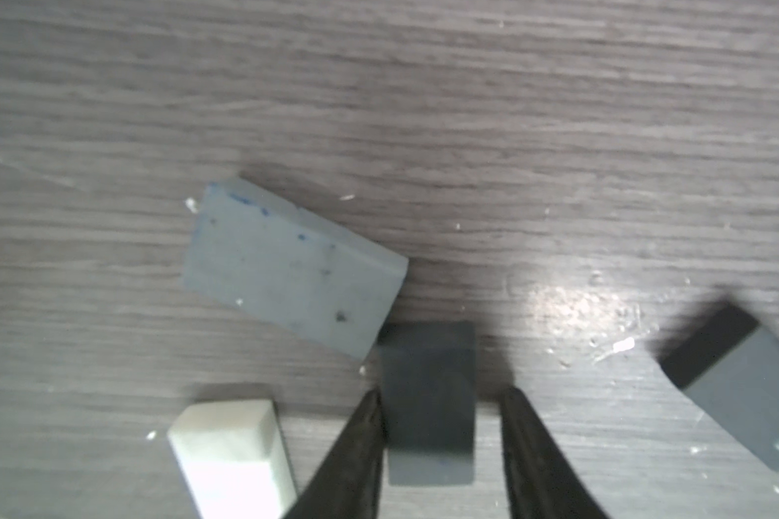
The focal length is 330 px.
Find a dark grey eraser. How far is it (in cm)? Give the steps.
Position in the image: (427, 400)
Edge pixels: (424, 322), (427, 486)
Size in pixels = √((427 − 424)² + (486 − 322)²) = 164 px
Actual size ≈ 4.1 cm
Distance = focal length × actual size / size in pixels = 330 × 4.1 / 164 = 8.2 cm
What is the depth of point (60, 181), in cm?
7.4
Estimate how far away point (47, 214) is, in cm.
7.6
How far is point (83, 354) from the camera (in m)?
0.088
